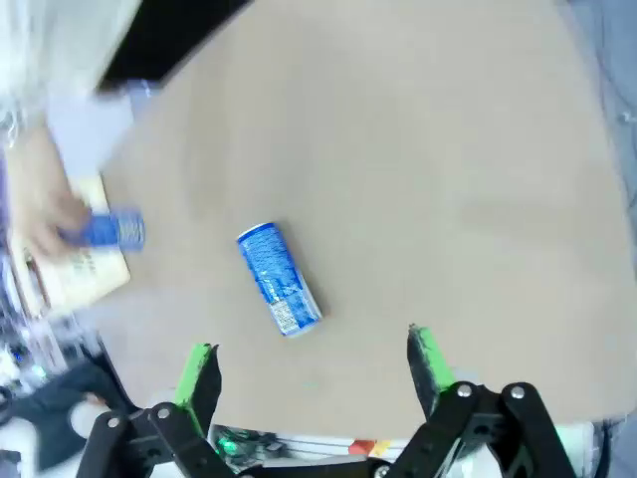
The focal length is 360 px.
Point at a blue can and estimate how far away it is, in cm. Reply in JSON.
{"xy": [284, 289], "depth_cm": 40.3}
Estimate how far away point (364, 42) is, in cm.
32.3
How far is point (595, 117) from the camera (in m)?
0.23
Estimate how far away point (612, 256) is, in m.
0.24
